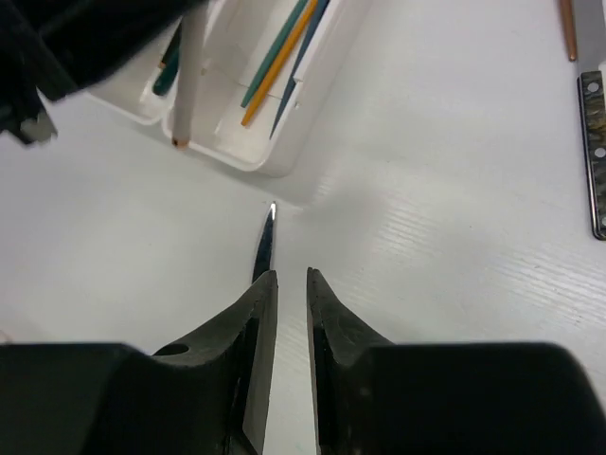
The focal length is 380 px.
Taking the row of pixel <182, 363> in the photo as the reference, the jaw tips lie above it.
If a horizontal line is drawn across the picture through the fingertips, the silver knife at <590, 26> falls above it.
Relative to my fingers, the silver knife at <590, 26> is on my right.
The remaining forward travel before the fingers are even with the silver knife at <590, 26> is 194 millimeters.
